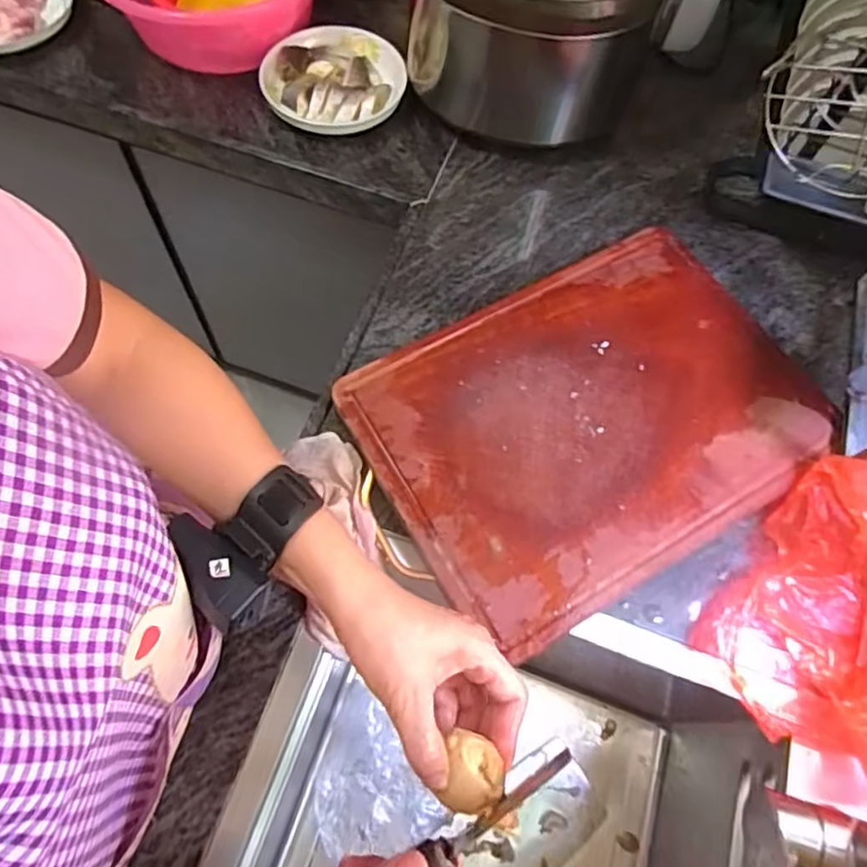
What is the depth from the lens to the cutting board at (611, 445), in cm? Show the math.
Edges: (411, 539), (749, 317)
Actual size across the line of sight: about 36.9 cm
Size in the image = sqrt((749 - 411)^2 + (539 - 317)^2) = 404 px
Focal length: about 660 px
Depth = focal length * actual size / size in the image = 660 * 36.9 / 404 = 60.3 cm
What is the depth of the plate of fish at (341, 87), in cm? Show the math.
Edges: (258, 80), (407, 80)
Actual size across the line of sight: about 17.7 cm
Size in the image = 407 - 258 = 149 px
Depth = focal length * actual size / size in the image = 660 * 17.7 / 149 = 78.4 cm
